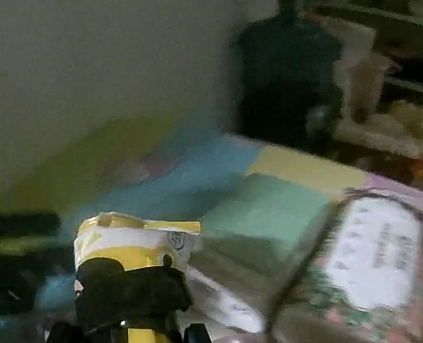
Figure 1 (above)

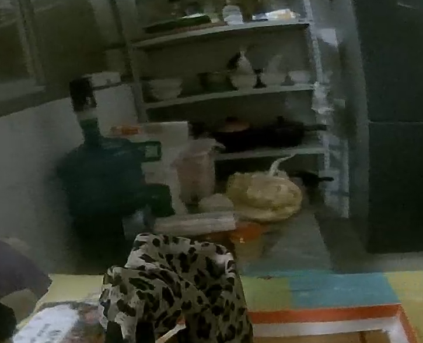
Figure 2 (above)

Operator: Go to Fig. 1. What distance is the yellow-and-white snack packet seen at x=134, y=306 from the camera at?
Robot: 10.5 centimeters
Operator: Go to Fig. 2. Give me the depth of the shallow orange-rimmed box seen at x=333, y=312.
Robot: 31.4 centimeters
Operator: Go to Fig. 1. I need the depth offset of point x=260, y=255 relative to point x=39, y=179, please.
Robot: -21.7 centimeters
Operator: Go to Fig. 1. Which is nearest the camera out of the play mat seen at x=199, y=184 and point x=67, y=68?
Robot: the play mat seen at x=199, y=184
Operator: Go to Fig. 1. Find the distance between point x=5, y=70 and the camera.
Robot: 36.6 centimeters
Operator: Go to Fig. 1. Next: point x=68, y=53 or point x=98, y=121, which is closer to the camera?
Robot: point x=68, y=53
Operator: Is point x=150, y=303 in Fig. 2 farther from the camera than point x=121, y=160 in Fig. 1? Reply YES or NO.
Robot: NO
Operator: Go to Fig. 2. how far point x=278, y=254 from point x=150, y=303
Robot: 97.6 centimeters
